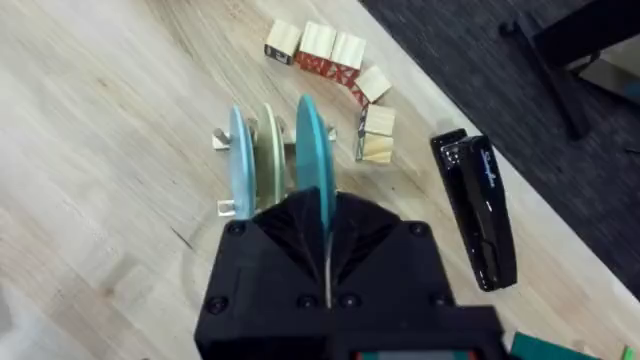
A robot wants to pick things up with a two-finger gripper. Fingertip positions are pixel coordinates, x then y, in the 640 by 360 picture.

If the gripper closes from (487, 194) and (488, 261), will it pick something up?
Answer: No

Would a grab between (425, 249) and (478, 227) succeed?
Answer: No

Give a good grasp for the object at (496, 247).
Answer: [[453, 214], [510, 192]]

